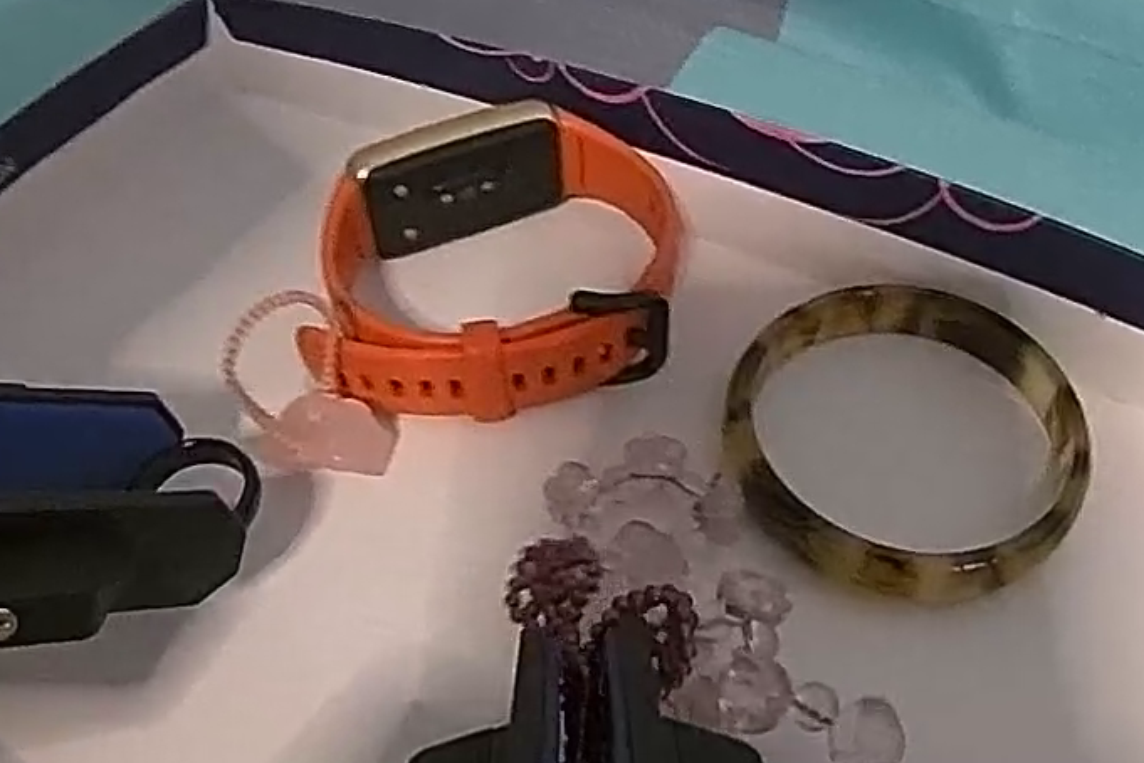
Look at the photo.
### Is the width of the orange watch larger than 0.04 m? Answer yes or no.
yes

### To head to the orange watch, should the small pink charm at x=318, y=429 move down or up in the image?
up

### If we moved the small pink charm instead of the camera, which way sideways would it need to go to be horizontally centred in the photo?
right

